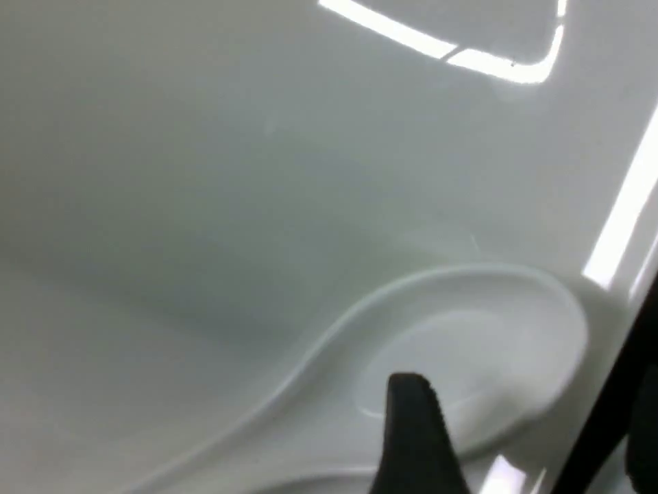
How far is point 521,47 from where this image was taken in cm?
14.4

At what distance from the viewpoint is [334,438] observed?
0.521 ft

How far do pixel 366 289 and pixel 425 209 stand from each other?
2.4cm

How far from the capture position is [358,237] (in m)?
0.153

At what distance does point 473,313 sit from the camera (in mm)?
155

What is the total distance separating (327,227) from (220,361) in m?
0.044

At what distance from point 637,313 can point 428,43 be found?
0.083 m

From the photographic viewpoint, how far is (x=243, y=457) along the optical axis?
16.0cm

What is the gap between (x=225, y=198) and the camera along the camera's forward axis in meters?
0.151

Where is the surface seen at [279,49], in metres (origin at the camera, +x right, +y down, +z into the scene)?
(-0.011, -0.046, 0.146)

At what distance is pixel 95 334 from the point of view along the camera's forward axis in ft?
0.509

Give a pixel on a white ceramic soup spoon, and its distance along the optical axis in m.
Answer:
[472, 343], 0.155 m

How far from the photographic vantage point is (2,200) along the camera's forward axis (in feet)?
0.486

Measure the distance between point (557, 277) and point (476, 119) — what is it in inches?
1.71

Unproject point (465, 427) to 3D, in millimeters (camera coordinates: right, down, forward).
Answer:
(34, 45, 155)
